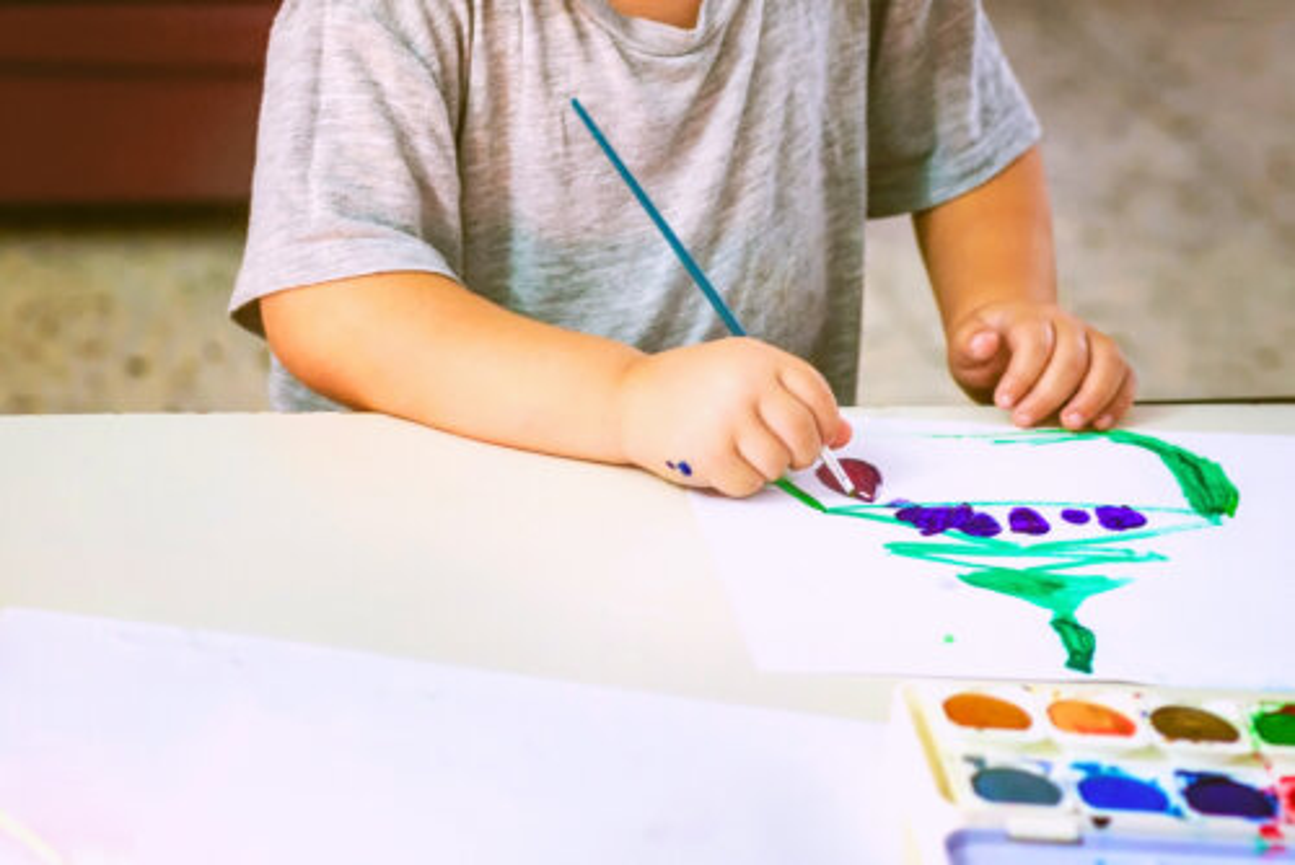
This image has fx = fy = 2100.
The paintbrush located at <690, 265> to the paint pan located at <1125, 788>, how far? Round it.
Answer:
I get 12 in.
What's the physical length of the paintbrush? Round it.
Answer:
Roughly 7 in at its longest.
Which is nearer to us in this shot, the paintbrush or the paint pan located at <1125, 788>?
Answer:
The closer one is the paint pan.
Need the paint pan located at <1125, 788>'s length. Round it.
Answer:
Maybe 1 in.
